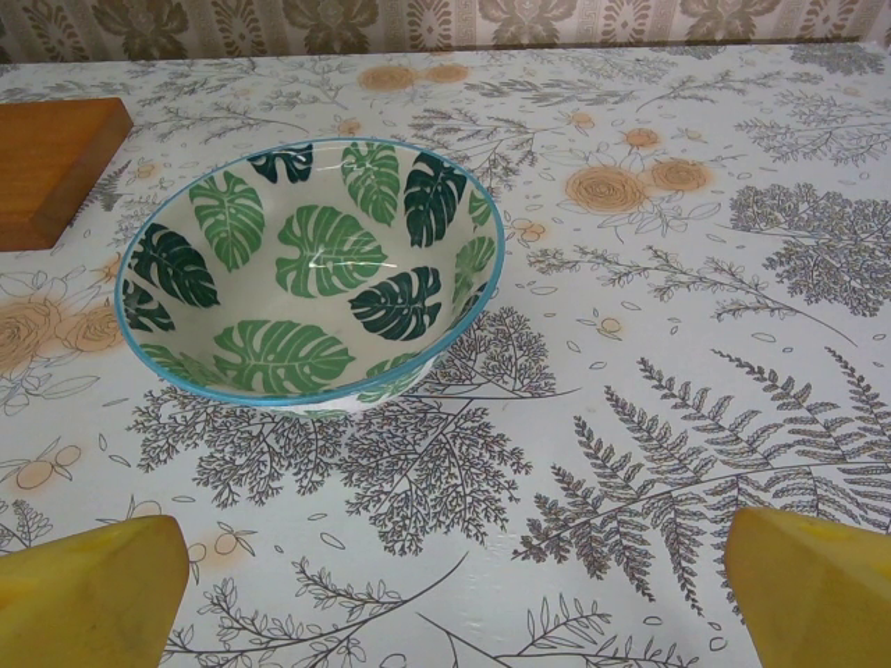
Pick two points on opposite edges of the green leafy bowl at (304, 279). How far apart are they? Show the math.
True size ≈ 11.6 cm
Edges: (119, 278), (496, 278)
Size in the image = 496 − 119 = 377 px
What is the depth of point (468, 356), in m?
0.211
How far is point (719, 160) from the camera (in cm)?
29.1
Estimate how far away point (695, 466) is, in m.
0.178
